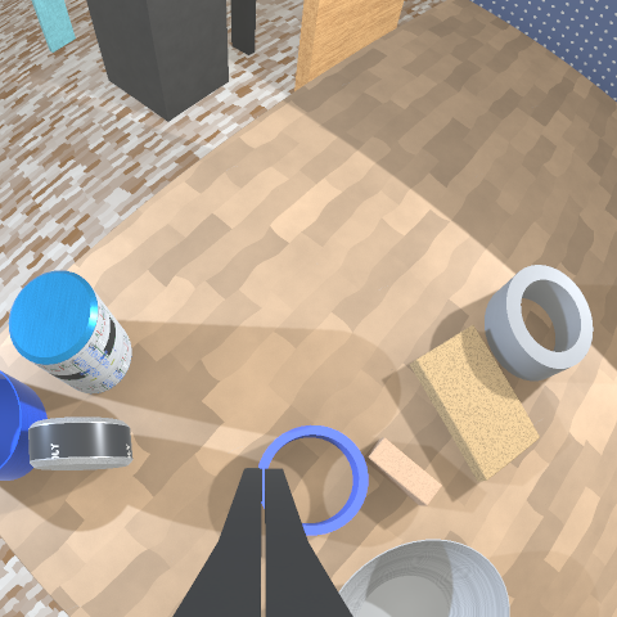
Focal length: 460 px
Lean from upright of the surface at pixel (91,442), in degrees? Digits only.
57
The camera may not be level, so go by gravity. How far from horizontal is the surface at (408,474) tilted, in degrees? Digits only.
0
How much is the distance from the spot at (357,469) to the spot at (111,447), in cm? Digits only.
19.6
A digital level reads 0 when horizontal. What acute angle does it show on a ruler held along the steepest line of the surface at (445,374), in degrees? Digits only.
0
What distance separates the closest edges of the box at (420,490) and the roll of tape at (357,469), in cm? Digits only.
0.4
